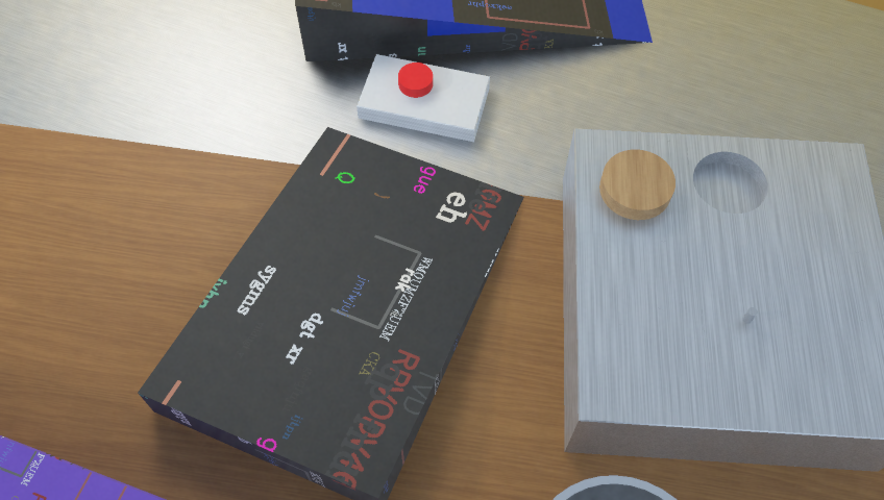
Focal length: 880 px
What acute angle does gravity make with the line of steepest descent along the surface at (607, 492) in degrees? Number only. 7
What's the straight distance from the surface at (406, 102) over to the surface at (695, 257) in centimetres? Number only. 18.5
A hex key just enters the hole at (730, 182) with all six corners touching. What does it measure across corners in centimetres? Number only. 3.6
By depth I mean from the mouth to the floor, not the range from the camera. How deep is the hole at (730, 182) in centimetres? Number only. 1.0
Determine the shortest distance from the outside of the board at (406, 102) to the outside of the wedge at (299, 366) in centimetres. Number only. 1.4
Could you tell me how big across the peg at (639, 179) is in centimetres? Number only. 3.4
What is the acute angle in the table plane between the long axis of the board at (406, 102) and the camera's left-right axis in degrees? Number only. 14
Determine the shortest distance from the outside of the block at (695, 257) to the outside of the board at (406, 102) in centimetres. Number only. 5.5
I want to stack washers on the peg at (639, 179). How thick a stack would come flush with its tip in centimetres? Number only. 0.9
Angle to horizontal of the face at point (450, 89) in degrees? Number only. 0
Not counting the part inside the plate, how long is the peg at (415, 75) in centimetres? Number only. 0.7
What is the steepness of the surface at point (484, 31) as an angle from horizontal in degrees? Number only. 90
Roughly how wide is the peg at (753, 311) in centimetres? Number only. 0.4
